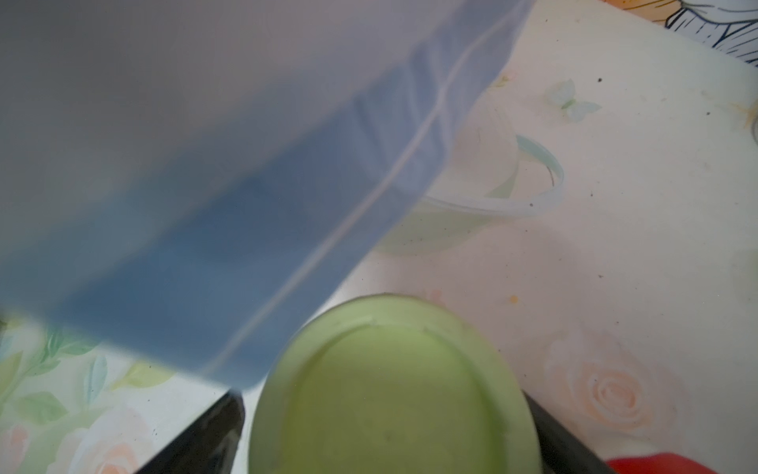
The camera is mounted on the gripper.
gripper advance to level with the printed white butterfly @ (577, 109): 21.3 cm
the printed white butterfly @ (577, 109) sideways correction: right 18.9 cm
